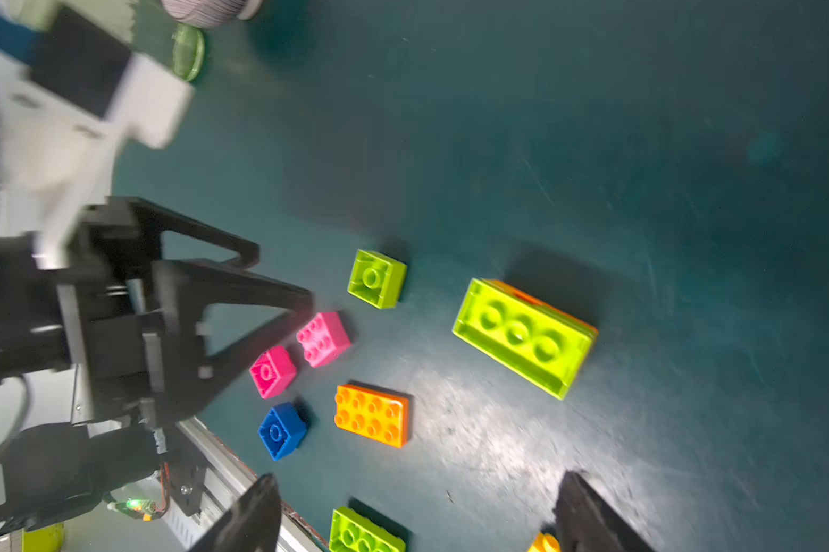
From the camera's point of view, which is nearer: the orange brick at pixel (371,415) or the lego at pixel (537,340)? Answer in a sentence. Of the orange brick at pixel (371,415) and the lego at pixel (537,340), the shallower in depth is the lego.
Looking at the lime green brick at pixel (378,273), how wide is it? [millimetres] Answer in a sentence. Edge to edge, the lime green brick at pixel (378,273) spans 40mm.
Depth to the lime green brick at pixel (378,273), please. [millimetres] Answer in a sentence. Relative to the camera, the lime green brick at pixel (378,273) sits at a depth of 267mm.
